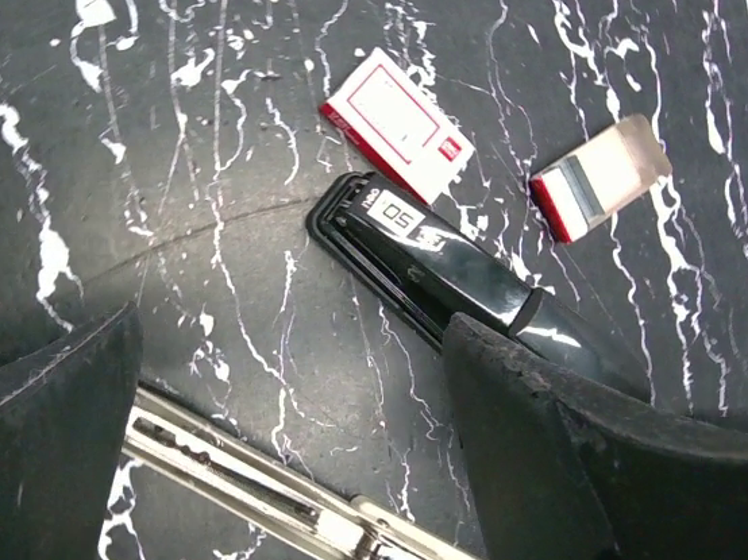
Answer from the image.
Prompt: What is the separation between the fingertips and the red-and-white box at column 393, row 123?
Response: 6.0 inches

